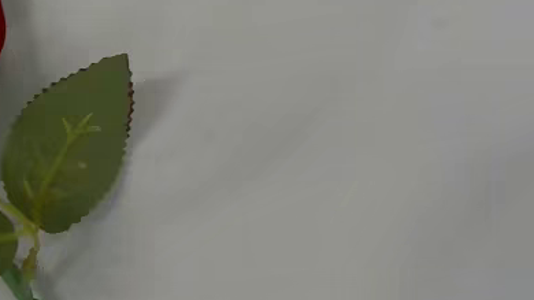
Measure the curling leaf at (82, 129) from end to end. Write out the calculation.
True size: about 4.8 cm
Opposite edges: (16, 207), (129, 76)
Apparent size = sqrt((129 - 16)^2 + (207 - 76)^2) = 173 px
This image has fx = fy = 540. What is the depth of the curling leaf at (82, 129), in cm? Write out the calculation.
Depth = focal length * true size / apparent size = 540 * 4.8 / 173 = 15.0 cm
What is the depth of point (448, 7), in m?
0.15
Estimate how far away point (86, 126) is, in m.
0.15
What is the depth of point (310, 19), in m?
0.15
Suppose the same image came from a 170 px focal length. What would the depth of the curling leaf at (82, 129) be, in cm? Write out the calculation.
Depth = focal length * true size / apparent size = 170 * 4.8 / 173 = 4.7 cm
